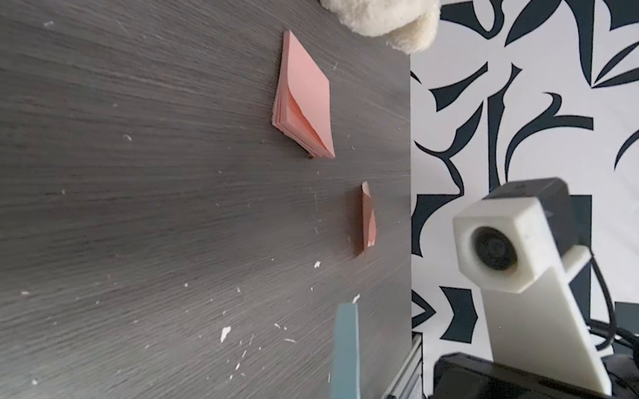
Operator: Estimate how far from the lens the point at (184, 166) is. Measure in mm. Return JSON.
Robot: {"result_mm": 237}
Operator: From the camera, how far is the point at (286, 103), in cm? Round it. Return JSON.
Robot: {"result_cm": 31}
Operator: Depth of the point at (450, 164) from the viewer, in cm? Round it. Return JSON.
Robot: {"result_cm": 76}
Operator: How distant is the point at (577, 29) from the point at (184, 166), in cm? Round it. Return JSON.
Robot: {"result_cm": 70}
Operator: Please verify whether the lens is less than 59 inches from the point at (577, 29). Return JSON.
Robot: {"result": true}
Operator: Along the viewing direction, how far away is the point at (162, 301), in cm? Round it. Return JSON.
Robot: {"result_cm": 22}
